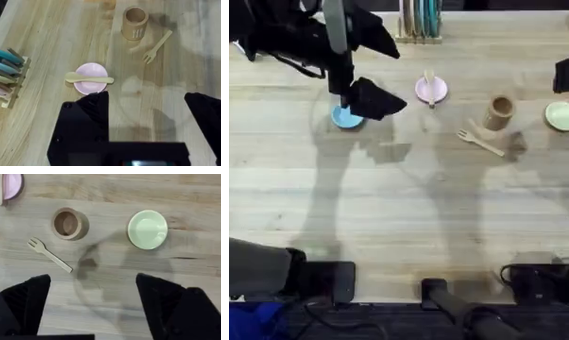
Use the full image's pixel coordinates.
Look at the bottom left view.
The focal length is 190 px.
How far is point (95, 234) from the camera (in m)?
0.41
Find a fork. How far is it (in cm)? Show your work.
Position in the image: (49, 255)
Opposite edges: (29, 239), (72, 270)
Span in the image = √((72 - 29)² + (270 - 239)²) = 53 px
True span ≈ 11.6 cm
Depth = focal length × true span / span in the image = 190 × 11.6 / 53 = 41.6 cm
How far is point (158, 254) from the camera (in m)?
0.40
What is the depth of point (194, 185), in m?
0.39
